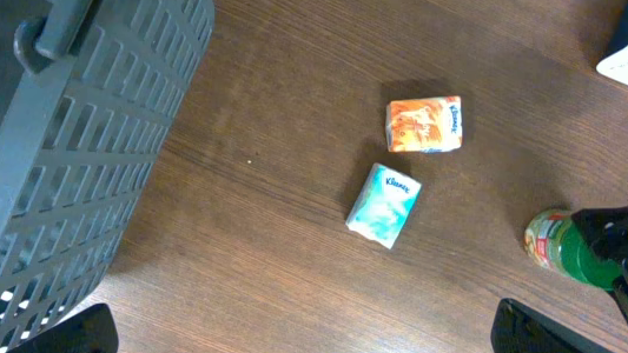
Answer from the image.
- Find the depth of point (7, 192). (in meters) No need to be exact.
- Point (7, 192) sits about 0.17 m away.
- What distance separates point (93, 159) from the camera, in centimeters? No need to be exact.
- Roughly 24 cm from the viewpoint.
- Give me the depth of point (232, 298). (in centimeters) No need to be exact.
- I'd say 42 cm.
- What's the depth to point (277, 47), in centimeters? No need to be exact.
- Estimated at 42 cm.
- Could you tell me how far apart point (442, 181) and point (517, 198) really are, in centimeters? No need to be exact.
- It's about 9 cm.
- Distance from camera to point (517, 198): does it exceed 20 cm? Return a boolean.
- true
